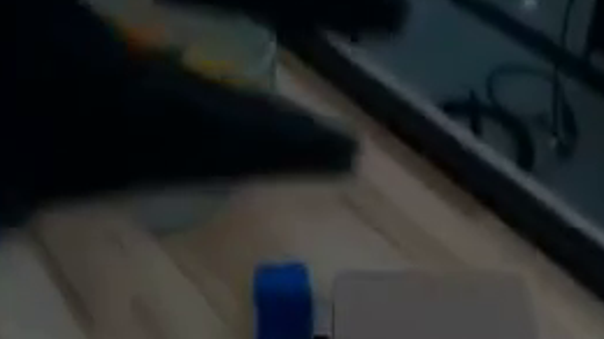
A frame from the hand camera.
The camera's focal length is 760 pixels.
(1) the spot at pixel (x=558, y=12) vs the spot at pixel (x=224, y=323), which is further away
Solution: The spot at pixel (x=558, y=12).
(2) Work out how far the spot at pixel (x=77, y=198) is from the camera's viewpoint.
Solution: 17 cm.
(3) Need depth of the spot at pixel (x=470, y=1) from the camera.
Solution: 209 cm.
